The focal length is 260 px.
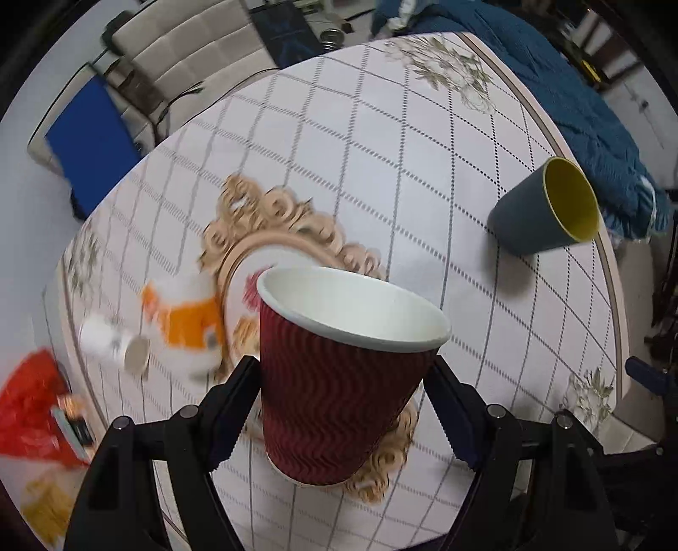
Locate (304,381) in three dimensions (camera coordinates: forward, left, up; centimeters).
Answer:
(8.0, 1.2, -3.0)

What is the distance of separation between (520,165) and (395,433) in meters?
0.33

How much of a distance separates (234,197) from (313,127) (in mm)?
115

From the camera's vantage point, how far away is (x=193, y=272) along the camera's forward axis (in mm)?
251

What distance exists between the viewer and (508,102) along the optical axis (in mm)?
231

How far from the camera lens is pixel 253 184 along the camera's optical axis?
0.25 m

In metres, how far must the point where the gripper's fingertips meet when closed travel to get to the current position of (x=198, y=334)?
0.14

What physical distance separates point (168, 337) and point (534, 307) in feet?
1.17

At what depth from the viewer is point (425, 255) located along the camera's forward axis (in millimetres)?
235

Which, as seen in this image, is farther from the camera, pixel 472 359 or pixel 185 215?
pixel 185 215

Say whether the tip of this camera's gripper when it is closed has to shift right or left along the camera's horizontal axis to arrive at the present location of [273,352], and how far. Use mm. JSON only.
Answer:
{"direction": "left", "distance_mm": 23}

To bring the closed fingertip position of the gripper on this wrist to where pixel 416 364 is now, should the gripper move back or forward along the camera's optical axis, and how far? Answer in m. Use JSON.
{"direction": "back", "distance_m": 0.050}

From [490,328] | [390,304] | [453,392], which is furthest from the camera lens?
[490,328]

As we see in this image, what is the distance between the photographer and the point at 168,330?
179mm

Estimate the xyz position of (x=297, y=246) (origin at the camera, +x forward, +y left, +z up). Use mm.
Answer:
(244, 41, 40)

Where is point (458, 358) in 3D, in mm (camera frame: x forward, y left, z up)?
(230, -115, -69)

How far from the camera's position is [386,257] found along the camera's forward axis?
0.24 metres

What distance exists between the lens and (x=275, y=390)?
0.09m

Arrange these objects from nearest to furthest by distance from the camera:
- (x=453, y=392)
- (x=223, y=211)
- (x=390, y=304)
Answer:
1. (x=453, y=392)
2. (x=390, y=304)
3. (x=223, y=211)

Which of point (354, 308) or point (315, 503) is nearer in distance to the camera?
point (354, 308)

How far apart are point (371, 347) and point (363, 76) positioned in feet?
1.08

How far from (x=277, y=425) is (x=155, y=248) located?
0.28 metres

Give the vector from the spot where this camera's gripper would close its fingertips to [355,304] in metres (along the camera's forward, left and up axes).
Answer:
(0.023, -0.009, 0.025)

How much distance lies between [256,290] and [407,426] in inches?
8.03

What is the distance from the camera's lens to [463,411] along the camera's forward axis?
7.4 centimetres

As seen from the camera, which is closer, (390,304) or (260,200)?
(390,304)

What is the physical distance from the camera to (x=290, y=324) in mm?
76
